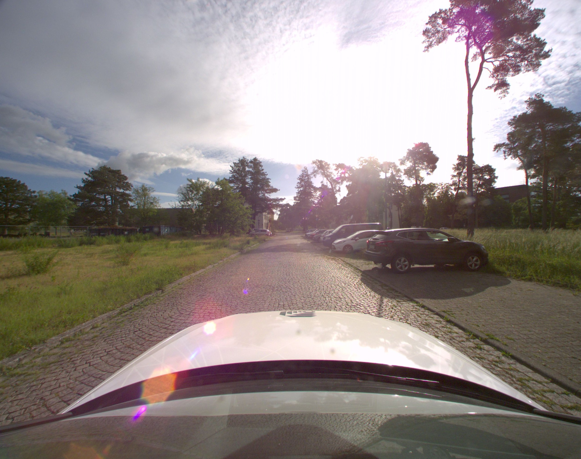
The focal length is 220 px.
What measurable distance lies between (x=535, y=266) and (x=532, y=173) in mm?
45607

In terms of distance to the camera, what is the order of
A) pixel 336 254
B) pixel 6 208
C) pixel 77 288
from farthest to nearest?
1. pixel 6 208
2. pixel 336 254
3. pixel 77 288

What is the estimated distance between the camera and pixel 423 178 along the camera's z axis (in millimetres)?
61563

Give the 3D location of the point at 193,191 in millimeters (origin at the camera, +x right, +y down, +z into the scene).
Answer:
(-16855, -6022, 36179)

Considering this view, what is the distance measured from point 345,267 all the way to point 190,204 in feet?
118

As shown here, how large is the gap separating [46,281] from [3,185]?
90862 millimetres

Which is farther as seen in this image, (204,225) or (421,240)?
(204,225)

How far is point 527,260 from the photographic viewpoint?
23.4 ft

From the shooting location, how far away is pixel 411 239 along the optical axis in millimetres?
8716

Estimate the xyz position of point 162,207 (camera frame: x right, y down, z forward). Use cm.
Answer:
(-3963, -616, 6540)

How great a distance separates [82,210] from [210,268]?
6439 cm

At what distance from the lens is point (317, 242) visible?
81.1ft

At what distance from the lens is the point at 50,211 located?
5974cm

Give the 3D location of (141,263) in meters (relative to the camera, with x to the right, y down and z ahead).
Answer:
(-6.96, 1.59, 9.86)

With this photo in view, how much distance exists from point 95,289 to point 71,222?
67604mm

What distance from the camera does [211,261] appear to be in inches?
391

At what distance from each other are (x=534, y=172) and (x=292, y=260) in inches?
1953

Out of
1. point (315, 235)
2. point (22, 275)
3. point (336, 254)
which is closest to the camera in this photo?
point (22, 275)

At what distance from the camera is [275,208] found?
57.2 meters

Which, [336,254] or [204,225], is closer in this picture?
[336,254]

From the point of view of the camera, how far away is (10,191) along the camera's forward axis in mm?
59930

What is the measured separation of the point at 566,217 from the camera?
70.8 metres

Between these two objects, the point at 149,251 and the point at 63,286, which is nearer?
the point at 63,286
